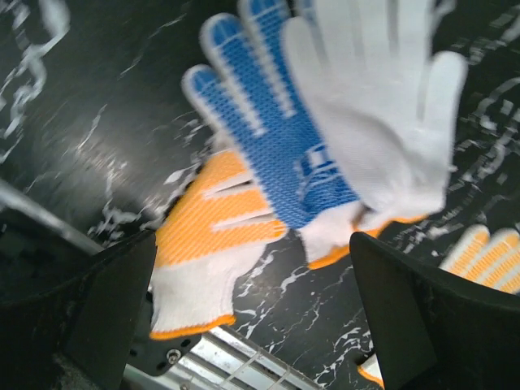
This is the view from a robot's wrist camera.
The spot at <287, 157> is 18mm above the table.
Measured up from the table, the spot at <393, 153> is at 31mm.
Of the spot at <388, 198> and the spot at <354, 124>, the spot at <388, 198> is higher.
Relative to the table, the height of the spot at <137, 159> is 0mm.
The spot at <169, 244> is 26mm above the table.
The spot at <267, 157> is 21mm above the table.
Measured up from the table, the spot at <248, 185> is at 16mm.
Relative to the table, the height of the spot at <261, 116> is 15mm.
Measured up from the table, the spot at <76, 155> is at 0mm.
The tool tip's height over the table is 117mm.
